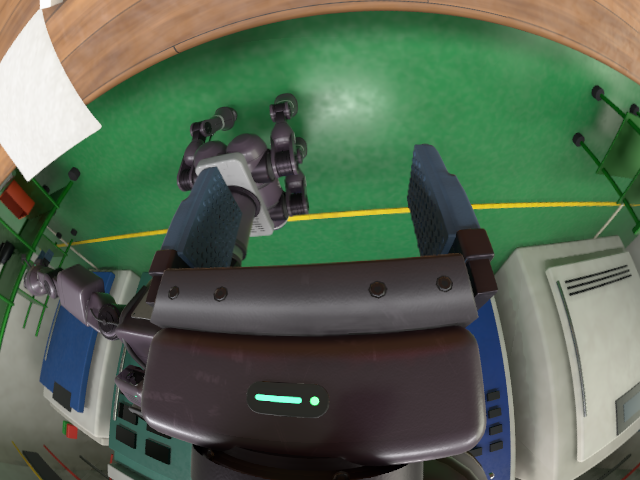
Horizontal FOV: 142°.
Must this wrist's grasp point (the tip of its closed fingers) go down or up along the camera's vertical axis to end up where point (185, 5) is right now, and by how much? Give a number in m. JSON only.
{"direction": "up", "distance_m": 0.363}

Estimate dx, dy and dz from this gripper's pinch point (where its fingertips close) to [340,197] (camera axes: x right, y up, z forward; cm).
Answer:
(14.3, 26.3, 163.2)

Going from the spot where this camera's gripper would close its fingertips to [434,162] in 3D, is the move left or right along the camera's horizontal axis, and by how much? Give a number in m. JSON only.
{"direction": "right", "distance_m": 0.049}

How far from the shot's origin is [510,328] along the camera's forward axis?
2238mm

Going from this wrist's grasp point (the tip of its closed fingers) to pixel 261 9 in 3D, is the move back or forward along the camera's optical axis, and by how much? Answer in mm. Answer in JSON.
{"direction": "forward", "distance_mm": 162}

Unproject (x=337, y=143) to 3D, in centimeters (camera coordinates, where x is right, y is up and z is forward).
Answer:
(9.9, 54.8, 139.4)

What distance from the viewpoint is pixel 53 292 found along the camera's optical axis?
0.537m

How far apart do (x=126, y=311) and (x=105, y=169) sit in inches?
66.07

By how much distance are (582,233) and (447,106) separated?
2716 mm

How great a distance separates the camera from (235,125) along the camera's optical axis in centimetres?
128.6

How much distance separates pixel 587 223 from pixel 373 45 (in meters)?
3.050

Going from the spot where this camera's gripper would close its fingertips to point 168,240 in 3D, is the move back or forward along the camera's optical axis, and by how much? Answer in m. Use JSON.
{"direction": "back", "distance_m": 0.035}

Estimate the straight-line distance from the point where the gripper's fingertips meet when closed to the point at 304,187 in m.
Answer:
0.960

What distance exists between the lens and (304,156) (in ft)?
4.444

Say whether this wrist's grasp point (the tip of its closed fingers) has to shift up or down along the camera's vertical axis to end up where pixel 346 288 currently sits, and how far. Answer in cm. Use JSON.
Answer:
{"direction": "down", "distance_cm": 4.2}

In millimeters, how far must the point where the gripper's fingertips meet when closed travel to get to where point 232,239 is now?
55

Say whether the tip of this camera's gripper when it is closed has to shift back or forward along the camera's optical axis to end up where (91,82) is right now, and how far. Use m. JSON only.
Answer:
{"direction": "forward", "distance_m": 0.205}

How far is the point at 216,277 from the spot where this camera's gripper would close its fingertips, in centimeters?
7.5

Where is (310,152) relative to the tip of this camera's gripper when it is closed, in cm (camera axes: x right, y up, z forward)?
(-5.4, 48.2, 132.3)

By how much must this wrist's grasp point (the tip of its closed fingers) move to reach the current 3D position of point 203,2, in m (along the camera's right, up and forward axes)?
(-0.190, 0.360, 0.136)
